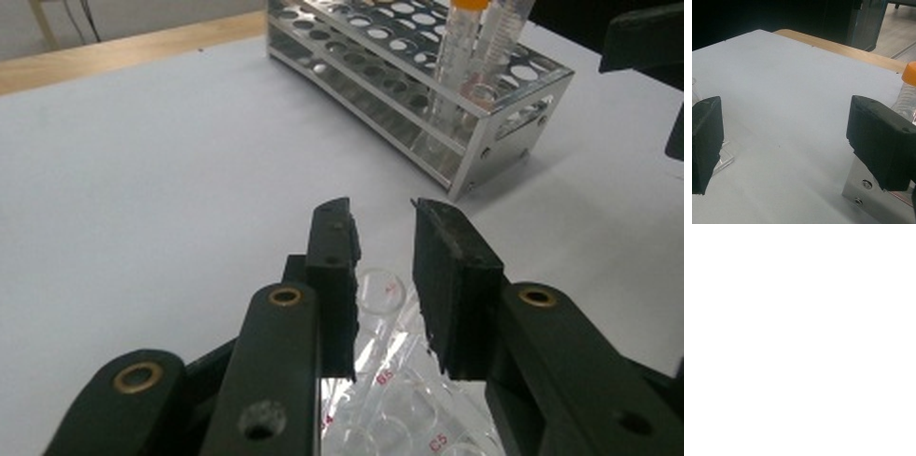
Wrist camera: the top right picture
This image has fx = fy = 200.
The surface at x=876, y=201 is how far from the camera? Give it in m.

approximately 0.184m

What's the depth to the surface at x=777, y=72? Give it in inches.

approximately 15.7in

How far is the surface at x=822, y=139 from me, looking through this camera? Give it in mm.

approximately 269mm

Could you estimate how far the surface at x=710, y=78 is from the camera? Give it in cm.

approximately 36.8cm

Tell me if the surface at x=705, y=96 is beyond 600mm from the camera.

no

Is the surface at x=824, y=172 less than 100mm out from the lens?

no

